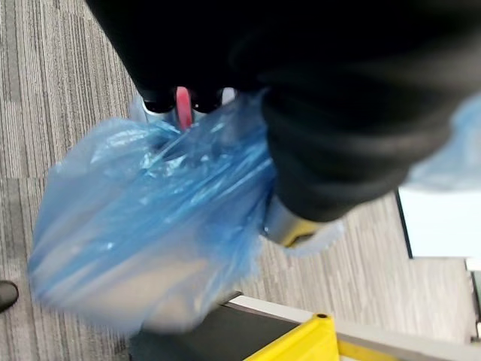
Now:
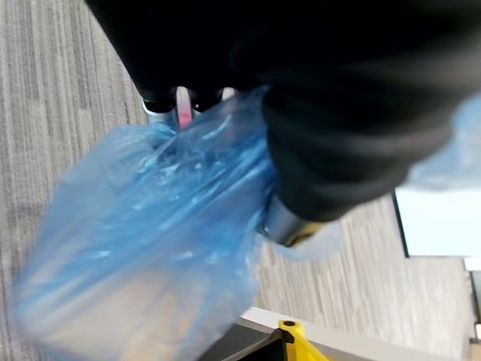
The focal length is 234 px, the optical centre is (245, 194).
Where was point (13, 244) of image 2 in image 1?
hidden
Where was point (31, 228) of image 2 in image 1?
hidden
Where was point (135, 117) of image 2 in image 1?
hidden
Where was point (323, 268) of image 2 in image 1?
[334, 270]
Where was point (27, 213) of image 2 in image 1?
hidden
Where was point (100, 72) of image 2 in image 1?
hidden
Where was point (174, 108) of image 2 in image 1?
on the gripper
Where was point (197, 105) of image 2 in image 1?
on the gripper
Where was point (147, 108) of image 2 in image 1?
on the gripper
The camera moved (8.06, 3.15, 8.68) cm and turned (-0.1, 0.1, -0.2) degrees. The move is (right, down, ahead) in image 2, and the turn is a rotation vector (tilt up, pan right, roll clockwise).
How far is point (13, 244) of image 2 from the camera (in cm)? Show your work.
Match in image 1: hidden, so can't triangulate
Depth by eye: about 46.3 cm
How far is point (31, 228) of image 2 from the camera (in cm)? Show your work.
Match in image 1: hidden, so can't triangulate
Depth by eye: about 48.5 cm
